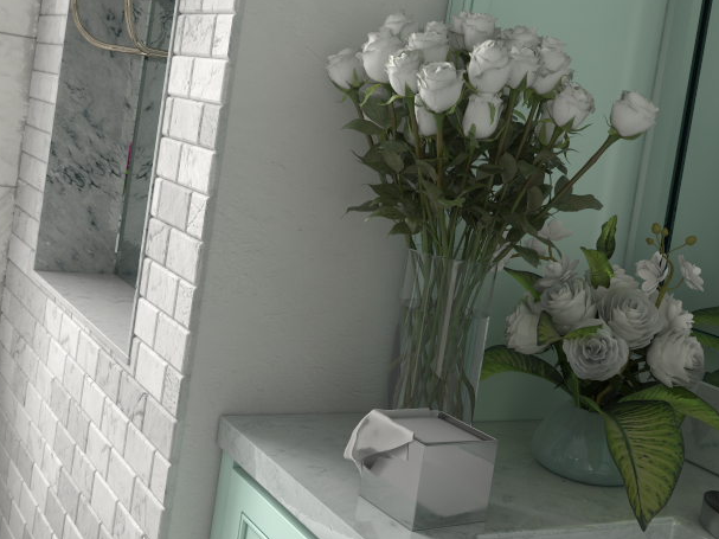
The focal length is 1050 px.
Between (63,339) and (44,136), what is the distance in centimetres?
53

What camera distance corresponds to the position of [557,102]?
1.33 meters

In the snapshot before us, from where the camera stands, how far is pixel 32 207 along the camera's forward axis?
2416 millimetres

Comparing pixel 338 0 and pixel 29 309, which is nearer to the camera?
pixel 338 0

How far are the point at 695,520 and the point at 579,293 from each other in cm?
34

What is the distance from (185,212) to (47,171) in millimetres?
854

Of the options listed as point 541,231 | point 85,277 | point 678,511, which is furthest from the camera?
point 85,277

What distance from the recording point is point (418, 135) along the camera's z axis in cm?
135

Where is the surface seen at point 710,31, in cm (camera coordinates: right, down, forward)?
(59, -40, 174)

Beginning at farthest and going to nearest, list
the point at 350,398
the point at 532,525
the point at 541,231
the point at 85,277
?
1. the point at 85,277
2. the point at 350,398
3. the point at 541,231
4. the point at 532,525

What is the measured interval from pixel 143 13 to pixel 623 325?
1384mm

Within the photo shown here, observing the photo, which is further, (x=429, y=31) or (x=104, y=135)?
(x=104, y=135)

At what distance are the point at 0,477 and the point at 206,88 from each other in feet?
4.39

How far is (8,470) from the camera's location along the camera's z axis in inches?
95.2

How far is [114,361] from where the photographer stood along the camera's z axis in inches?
72.5

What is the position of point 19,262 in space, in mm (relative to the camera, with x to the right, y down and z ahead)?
(-802, -18, 2485)

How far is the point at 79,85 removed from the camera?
2.31m

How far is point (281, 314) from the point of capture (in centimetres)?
162

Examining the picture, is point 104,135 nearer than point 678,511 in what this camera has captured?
No

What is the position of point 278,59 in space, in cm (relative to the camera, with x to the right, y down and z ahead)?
(-12, -31, 153)

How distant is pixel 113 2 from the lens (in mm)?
2308

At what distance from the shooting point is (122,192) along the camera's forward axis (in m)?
2.41

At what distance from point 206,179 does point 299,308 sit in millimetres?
256
